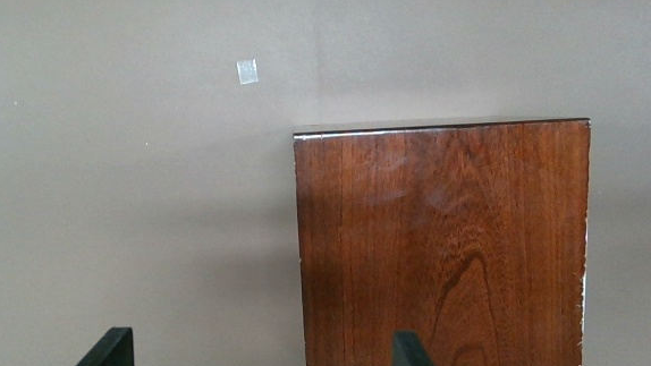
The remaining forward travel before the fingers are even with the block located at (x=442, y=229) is 22.3 cm.
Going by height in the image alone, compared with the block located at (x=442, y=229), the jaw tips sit lower.
